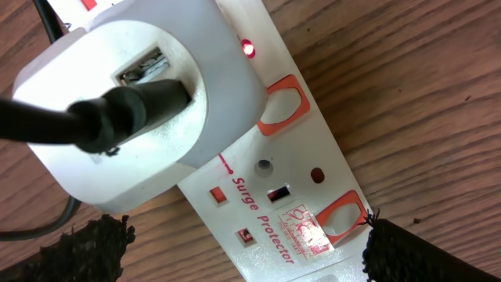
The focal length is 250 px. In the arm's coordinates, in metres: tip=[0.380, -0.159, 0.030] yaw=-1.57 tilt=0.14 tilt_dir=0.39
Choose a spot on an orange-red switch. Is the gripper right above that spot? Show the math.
Orange-red switch: at (344, 217)
Spot straight below the gripper: (249, 215)
Offset right in the picture ≈ 0.039 m
Offset up in the picture ≈ 0.000 m
Picture right, in the arm's axes = (cos(yaw), sin(yaw)) = (cos(-1.57), sin(-1.57)) = (0.001, -1.000)
Picture up, in the arm's axes = (-sin(yaw), cos(yaw)) = (1.000, 0.001)
Move = offset right · picture right + offset up · picture up = 0.039 · (0.001, -1.000) + 0.000 · (1.000, 0.001) = (0.000, -0.039) m
Goal = tip + move = (0.380, -0.159) + (0.000, -0.039) = (0.380, -0.198) m
Distance to move = √(0.000² + (-0.039)²) = 0.039 m
Lined up (within 0.02 m)? 0.039 ≥ 0.02, so no
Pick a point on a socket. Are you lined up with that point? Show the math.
Socket: at (297, 180)
Spot straight below the gripper: (249, 215)
Offset right in the picture ≈ 0.019 m
Offset up in the picture ≈ 0.016 m
Picture right, in the arm's axes = (cos(yaw), sin(yaw)) = (cos(-1.57), sin(-1.57)) = (0.001, -1.000)
Picture up, in the arm's axes = (-sin(yaw), cos(yaw)) = (1.000, 0.001)
Move = offset right · picture right + offset up · picture up = 0.019 · (0.001, -1.000) + 0.016 · (1.000, 0.001) = (0.016, -0.019) m
Goal = tip + move = (0.380, -0.159) + (0.016, -0.019) = (0.396, -0.178) m
Distance to move = √(0.016² + (-0.019)²) = 0.025 m
Lined up (within 0.02 m)? 0.025 ≥ 0.02, so no
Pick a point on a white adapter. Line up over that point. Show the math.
White adapter: at (174, 59)
Spot straight below the gripper: (249, 215)
Offset right in the picture ≈ -0.016 m
Offset up in the picture ≈ 0.061 m
Picture right, in the arm's axes = (cos(yaw), sin(yaw)) = (cos(-1.57), sin(-1.57)) = (0.001, -1.000)
Picture up, in the arm's axes = (-sin(yaw), cos(yaw)) = (1.000, 0.001)
Move = offset right · picture right + offset up · picture up = -0.016 · (0.001, -1.000) + 0.061 · (1.000, 0.001) = (0.061, 0.016) m
Goal = tip + move = (0.380, -0.159) + (0.061, 0.016) = (0.441, -0.143) m
Distance to move = √(0.061² + 0.016²) = 0.063 m
Lined up before the move (within 0.02 m)? 0.063 ≥ 0.02, so no
